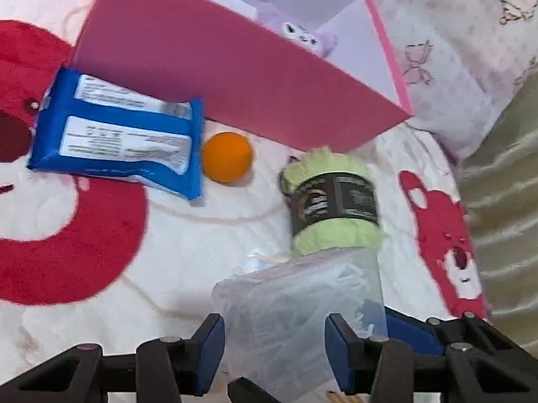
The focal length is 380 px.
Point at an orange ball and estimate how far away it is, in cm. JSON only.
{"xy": [227, 156], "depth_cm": 26.1}
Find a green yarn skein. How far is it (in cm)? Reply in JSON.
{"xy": [335, 204], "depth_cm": 27.1}
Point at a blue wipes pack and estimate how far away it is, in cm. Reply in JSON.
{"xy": [116, 137], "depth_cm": 21.5}
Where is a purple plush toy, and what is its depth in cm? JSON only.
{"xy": [298, 29], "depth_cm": 35.8}
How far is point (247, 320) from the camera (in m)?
0.153
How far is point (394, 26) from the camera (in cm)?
40.7
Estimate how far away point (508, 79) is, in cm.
47.5
